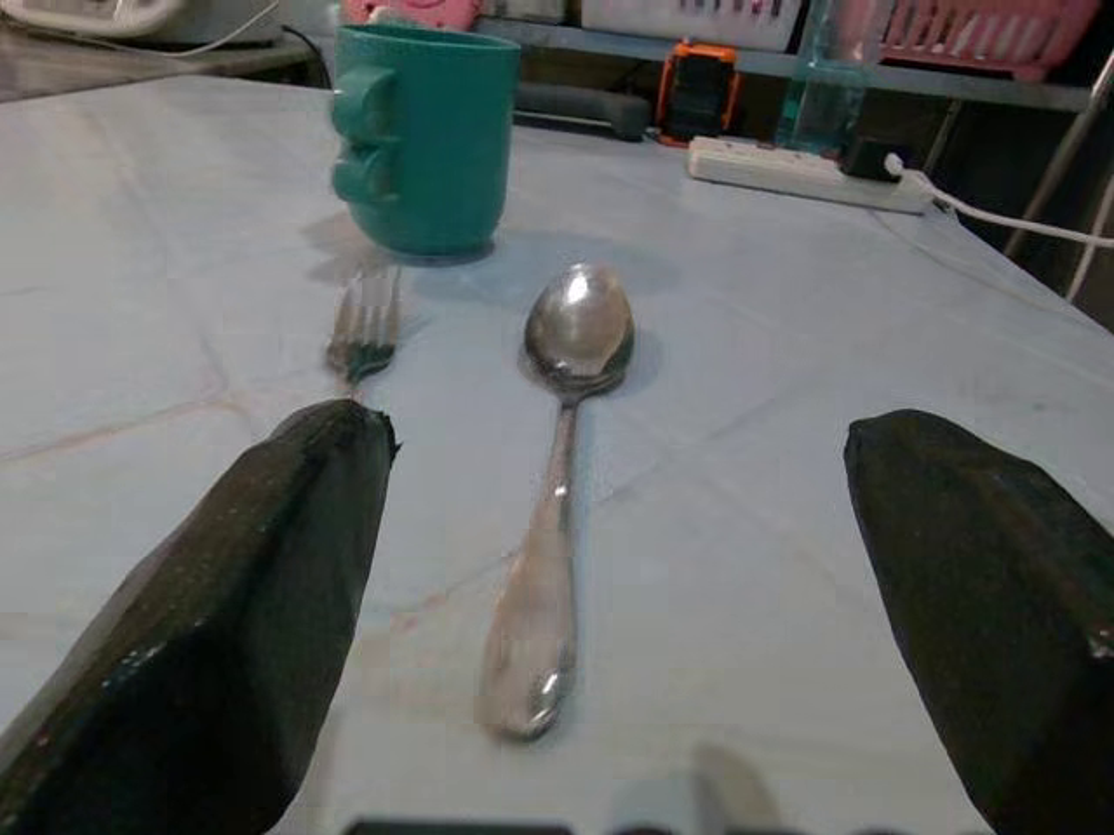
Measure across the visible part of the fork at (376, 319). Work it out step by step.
Real span ≈ 2.6 cm
Endpoints: (336, 310), (399, 325)
Span in the image = √((399 − 336)² + (325 − 310)²) = 65 px
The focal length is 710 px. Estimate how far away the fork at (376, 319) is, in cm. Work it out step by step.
Distance = focal length × real span / span in the image = 710 × 2.6 / 65 = 28.4 cm
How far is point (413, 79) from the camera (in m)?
0.277
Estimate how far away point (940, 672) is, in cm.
7.7
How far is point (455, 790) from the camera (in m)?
0.120
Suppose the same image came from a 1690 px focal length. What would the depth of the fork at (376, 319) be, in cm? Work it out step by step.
Distance = focal length × real span / span in the image = 1690 × 2.6 / 65 = 67.6 cm
